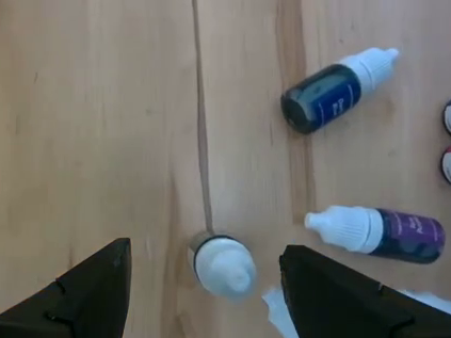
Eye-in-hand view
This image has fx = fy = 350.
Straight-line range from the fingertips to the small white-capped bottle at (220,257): 1 cm.
